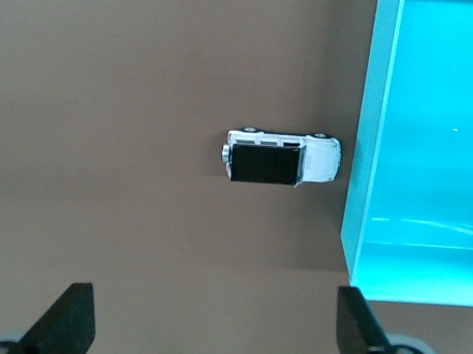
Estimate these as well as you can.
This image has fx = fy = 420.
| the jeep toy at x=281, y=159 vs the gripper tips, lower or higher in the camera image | Higher. |
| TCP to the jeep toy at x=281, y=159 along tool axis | 271 millimeters. |
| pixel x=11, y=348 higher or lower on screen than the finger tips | Lower. |
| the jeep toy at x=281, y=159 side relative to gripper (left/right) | Right. |
